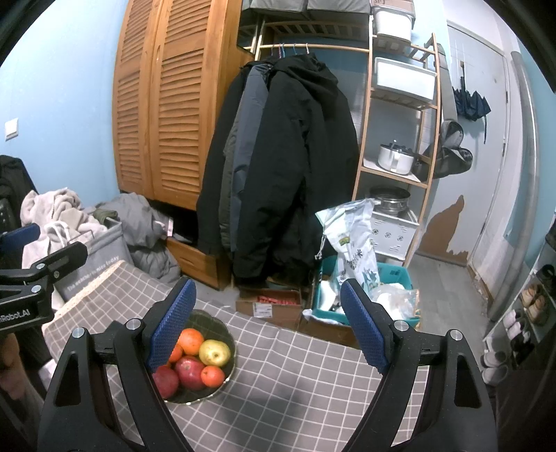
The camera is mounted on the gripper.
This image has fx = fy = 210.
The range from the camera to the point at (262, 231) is 66.2 cm.
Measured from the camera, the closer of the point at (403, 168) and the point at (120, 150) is the point at (403, 168).
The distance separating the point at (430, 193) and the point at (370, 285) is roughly 69.9 cm.
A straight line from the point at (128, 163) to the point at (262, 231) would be 89.0 cm long.
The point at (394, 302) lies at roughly 56.5 cm from the camera.
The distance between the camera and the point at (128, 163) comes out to 96.3 cm.
